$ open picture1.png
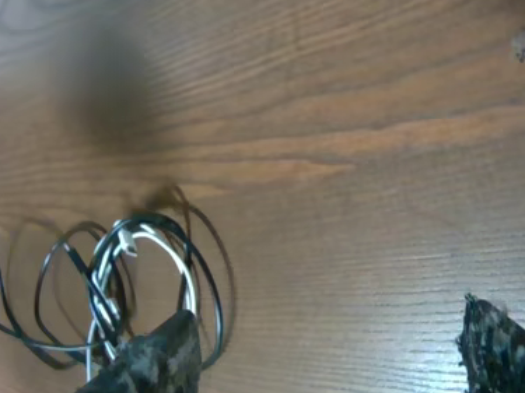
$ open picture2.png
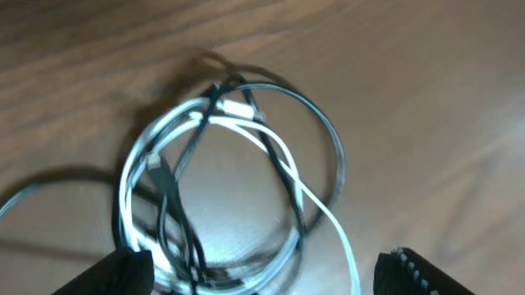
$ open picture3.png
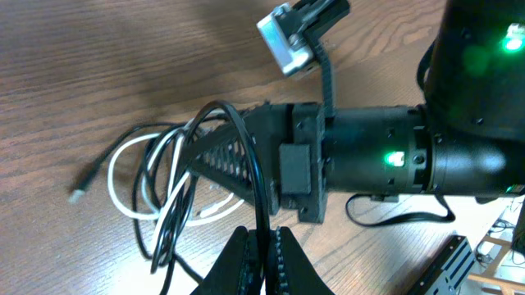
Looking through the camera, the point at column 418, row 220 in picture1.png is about 9.7 inches away.
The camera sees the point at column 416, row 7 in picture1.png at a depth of 9.7 inches.
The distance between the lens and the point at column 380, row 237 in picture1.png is 10.3 inches.
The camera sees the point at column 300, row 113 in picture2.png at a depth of 10.7 inches.
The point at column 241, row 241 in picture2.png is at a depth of 10.4 inches.
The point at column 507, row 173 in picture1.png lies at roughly 8.5 inches from the camera.
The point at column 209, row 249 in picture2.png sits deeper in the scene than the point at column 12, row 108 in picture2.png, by 1.6 inches.
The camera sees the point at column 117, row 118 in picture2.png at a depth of 9.2 inches.
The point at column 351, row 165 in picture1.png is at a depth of 10.8 inches.
